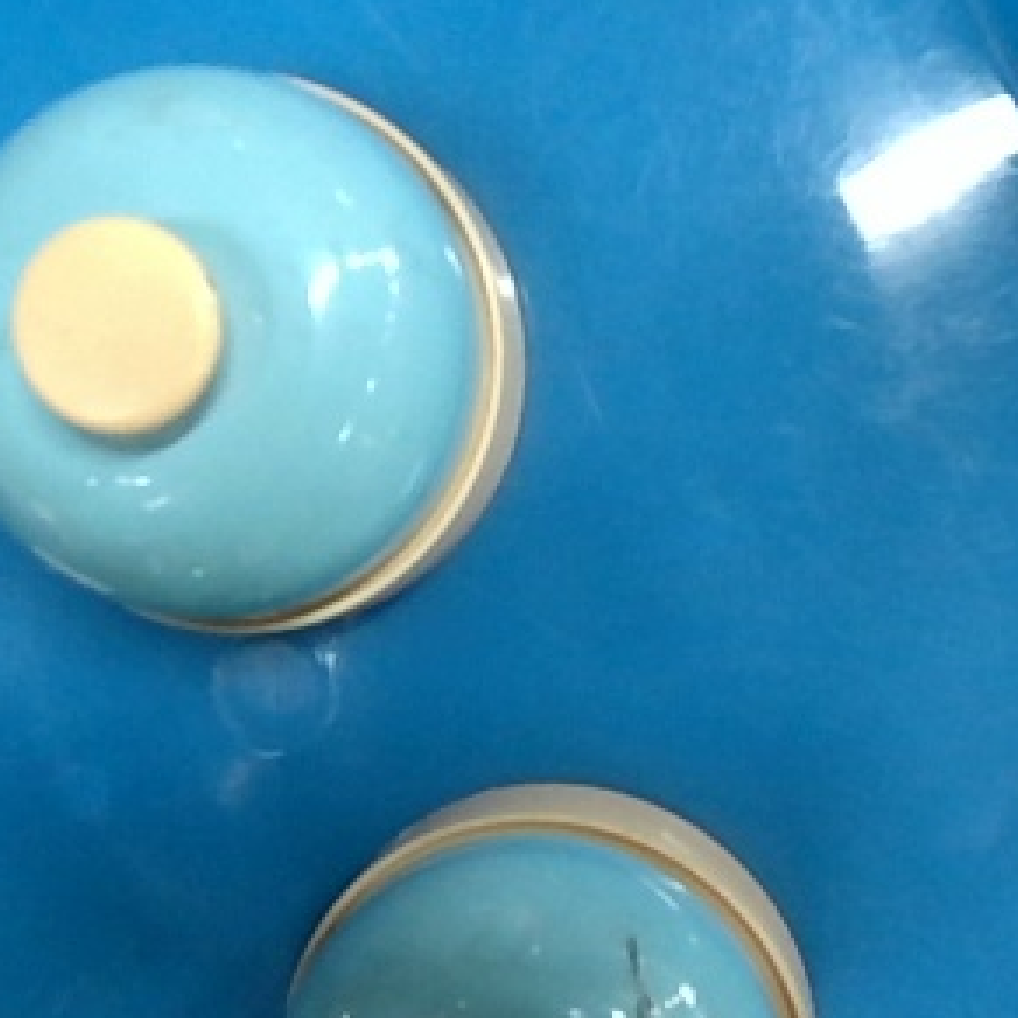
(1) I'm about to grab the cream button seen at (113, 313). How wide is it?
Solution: Roughly 2.0 centimetres.
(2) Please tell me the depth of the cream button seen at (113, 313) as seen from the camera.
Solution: Roughly 12.5 centimetres.
